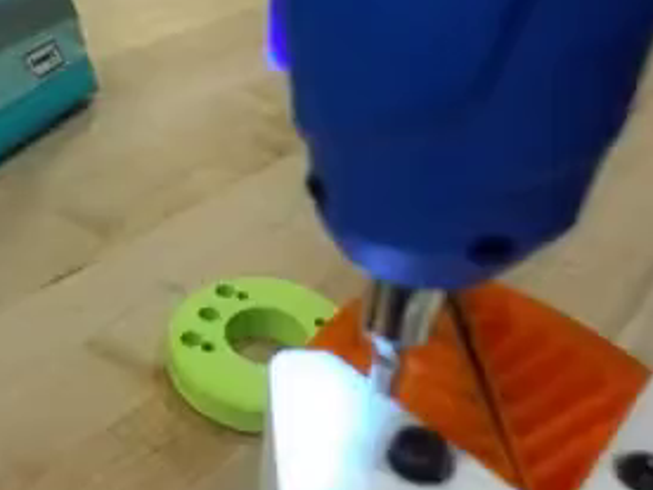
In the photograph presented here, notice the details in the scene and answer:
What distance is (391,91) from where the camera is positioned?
91 mm

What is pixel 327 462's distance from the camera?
0.10 meters

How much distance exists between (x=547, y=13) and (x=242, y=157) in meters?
0.46

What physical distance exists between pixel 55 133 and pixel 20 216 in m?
0.09

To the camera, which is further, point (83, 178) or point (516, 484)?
point (83, 178)

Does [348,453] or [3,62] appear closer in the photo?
[348,453]

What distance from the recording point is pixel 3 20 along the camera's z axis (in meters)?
0.47

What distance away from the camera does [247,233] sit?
0.47 m

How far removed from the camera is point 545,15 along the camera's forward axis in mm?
82

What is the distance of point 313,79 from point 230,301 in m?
0.31

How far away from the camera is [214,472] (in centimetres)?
34.3

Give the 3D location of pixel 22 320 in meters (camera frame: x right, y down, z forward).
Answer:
(-0.142, 0.035, 0.390)

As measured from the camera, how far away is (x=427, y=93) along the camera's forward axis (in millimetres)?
89

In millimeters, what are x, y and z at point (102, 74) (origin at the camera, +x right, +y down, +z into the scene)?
(-158, -120, 593)

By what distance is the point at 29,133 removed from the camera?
1.642 feet

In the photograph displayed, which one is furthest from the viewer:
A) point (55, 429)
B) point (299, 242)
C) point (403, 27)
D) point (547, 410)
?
point (299, 242)

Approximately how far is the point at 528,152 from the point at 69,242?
0.38 metres

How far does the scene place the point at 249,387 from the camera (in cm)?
36.1

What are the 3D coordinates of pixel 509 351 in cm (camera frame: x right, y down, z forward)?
(2.5, 1.5, 12.4)

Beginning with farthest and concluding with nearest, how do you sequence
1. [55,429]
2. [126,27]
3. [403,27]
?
[126,27], [55,429], [403,27]

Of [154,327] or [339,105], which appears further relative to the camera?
[154,327]

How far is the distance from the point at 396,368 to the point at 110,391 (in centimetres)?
27.7
